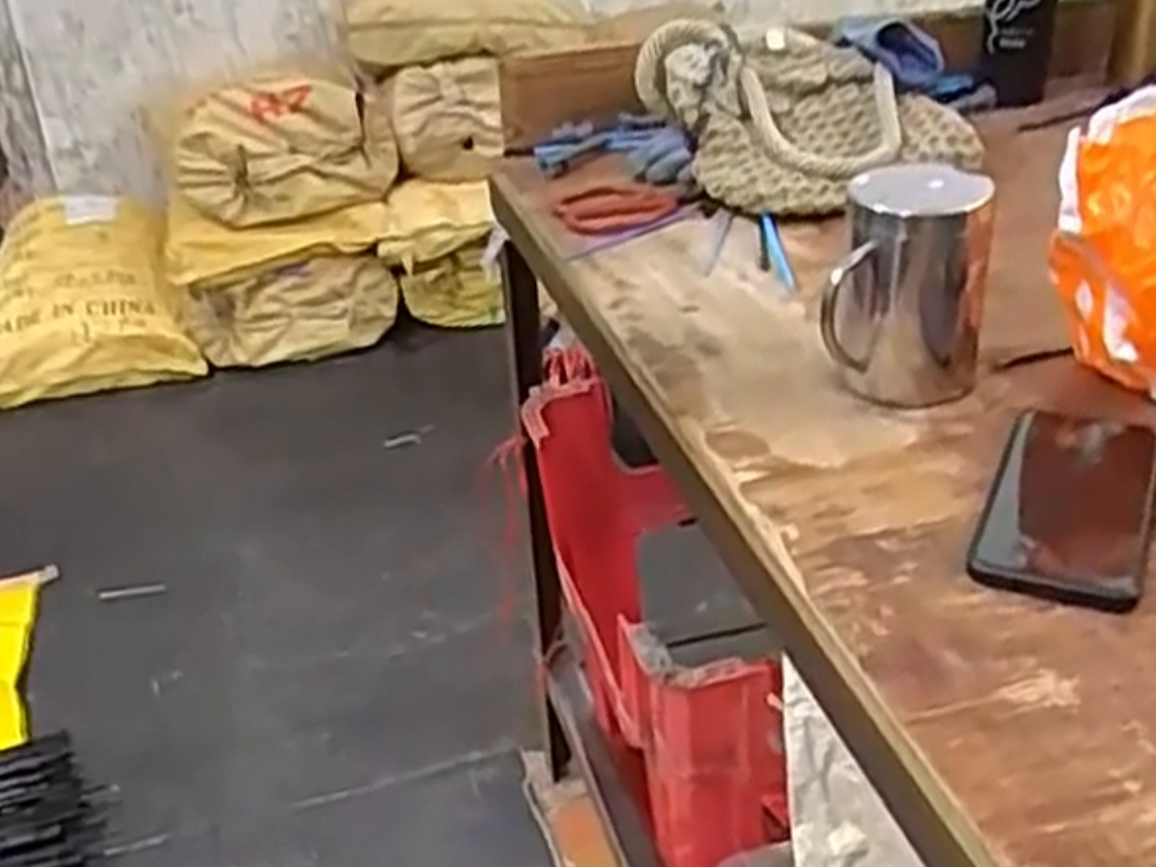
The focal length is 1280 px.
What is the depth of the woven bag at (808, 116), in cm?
103.7
